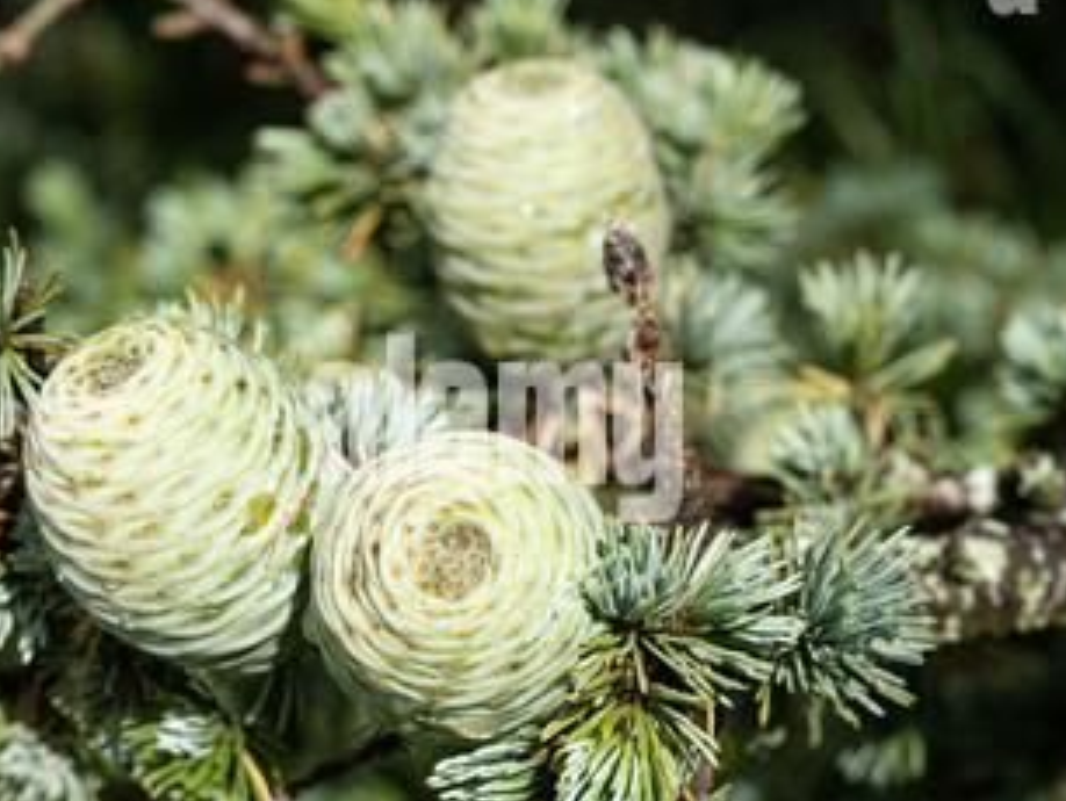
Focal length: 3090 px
Tell me the depth offset from the spot at pixel <113, 423> to the spot at pixel <872, 346>. Report lengths in centimeters. A rough figure will do. Return JSON. -> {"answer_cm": 14}
Please report the distance between the lens and the spot at pixel <189, 785>. Report lengths in centimeters. A rough figure will do. Return JSON. -> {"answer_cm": 50}
What distance is there between the spot at pixel <113, 423> and the spot at pixel <175, 548>, in centimeters? A rough figure will do. Return JSON. -> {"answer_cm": 2}
Quick one: depth of the immature cone at <175, 489>, in centimeters? A rough figure will do. Return JSON. -> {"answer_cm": 46}
